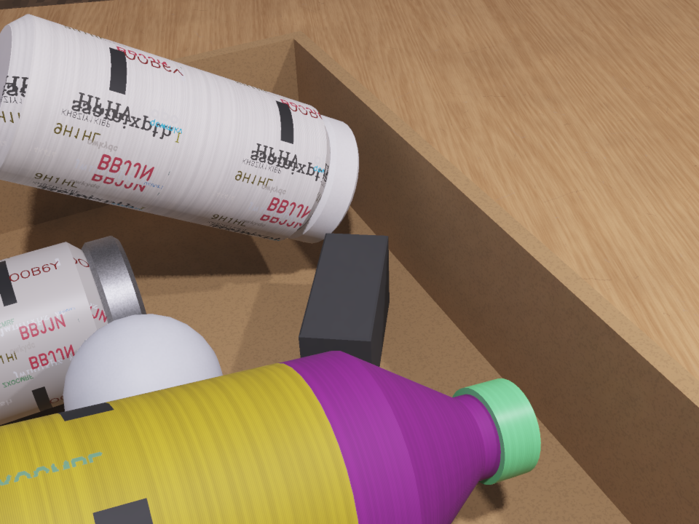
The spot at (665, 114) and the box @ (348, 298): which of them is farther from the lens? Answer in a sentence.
Checking the spot at (665, 114) against the box @ (348, 298), the farther from the camera turns out to be the spot at (665, 114).
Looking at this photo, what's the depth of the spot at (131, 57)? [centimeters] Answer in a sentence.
The camera sees the spot at (131, 57) at a depth of 34.2 cm.
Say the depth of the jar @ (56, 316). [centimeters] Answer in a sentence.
In camera coordinates, the jar @ (56, 316) has a depth of 33.7 cm.
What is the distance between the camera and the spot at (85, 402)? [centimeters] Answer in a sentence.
The spot at (85, 402) has a depth from the camera of 30.0 cm.
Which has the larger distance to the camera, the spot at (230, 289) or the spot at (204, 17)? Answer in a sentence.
Of the pair the spot at (230, 289) and the spot at (204, 17), the one farther out is the spot at (204, 17).
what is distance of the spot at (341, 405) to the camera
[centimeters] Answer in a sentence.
The distance from the camera to the spot at (341, 405) is 22.6 cm.
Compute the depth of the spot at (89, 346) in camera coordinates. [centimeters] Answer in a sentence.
Looking through the camera, the spot at (89, 346) is about 30.9 cm away.
